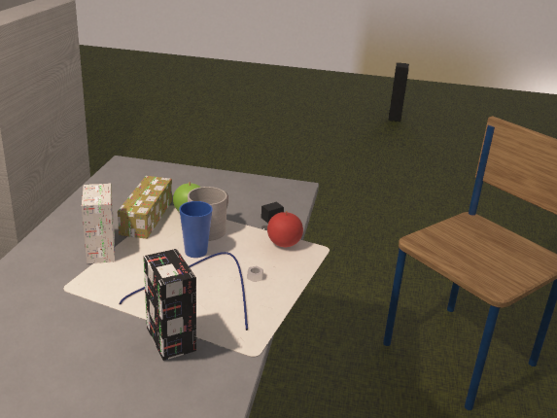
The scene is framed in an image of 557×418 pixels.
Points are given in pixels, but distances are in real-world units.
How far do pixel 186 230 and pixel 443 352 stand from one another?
1.415 metres

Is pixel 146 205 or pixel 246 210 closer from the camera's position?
pixel 146 205

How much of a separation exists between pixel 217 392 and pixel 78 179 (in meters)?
1.955

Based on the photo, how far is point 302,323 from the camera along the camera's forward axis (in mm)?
2485

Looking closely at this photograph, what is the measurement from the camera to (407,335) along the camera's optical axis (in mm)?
2458

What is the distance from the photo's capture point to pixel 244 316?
1.218 m

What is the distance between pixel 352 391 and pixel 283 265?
0.978 meters

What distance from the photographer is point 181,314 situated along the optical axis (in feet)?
3.501

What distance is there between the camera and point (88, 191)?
1329mm

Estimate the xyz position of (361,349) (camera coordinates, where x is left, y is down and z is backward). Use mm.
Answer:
(-311, 530, -2372)

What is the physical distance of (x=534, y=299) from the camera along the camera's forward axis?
2720 mm

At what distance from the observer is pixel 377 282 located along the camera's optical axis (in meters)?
2.763

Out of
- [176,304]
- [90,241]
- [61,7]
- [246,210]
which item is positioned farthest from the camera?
[61,7]

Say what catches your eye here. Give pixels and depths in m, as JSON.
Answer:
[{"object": "cup", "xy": [195, 227], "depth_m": 1.339}, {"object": "block", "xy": [270, 211], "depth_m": 1.529}, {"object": "box", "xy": [145, 207], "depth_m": 1.440}]

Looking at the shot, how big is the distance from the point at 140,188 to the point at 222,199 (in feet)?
0.701

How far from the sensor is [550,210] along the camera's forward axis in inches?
83.91

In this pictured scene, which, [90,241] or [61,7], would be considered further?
[61,7]

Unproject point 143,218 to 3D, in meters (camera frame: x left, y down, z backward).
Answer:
(0.311, 0.021, -1.417)
